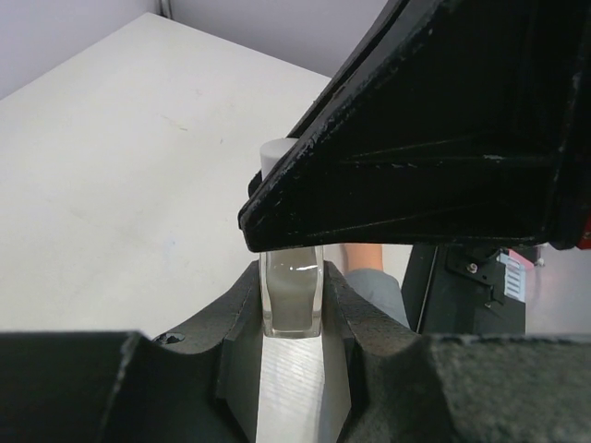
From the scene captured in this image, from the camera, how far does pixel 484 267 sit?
1.687 ft

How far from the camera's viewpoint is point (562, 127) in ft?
0.250

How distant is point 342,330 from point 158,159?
1.773ft

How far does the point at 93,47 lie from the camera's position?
2.283 ft

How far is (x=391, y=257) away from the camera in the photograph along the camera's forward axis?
0.514 meters

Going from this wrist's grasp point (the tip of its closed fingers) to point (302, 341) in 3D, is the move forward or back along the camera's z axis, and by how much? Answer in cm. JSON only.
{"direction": "forward", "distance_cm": 27.7}

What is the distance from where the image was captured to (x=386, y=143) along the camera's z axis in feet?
0.296

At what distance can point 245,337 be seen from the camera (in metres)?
0.084

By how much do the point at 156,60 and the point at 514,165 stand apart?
29.99 inches

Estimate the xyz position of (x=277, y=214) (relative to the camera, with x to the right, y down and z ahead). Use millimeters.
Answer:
(-6, -4, 102)

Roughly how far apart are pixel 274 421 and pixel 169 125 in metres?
0.474

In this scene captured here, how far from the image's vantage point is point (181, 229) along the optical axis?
0.490 meters

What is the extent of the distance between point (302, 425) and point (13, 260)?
39.0cm

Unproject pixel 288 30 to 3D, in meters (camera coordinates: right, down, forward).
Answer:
(-0.019, -0.415, 0.760)

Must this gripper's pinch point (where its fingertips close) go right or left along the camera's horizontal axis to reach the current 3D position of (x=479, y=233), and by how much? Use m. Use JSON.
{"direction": "right", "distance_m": 0.050}

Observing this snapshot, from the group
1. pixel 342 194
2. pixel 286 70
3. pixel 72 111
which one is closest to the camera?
pixel 342 194

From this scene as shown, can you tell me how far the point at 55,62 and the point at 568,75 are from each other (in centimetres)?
80.0

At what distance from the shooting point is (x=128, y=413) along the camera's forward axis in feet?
0.113

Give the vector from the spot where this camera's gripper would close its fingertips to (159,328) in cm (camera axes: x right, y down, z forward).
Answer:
(-15.6, 9.8, 26.3)

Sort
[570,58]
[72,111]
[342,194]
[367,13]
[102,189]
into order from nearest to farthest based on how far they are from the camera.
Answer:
[570,58] < [342,194] < [102,189] < [72,111] < [367,13]

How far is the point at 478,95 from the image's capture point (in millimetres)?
83

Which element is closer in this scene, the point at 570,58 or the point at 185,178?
the point at 570,58

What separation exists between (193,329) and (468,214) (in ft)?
0.255

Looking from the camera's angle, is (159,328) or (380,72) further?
(159,328)

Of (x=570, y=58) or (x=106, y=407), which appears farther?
(x=570, y=58)

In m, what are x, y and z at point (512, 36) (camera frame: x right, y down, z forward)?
(0.045, -0.040, 0.075)

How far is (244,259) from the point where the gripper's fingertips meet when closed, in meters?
0.336
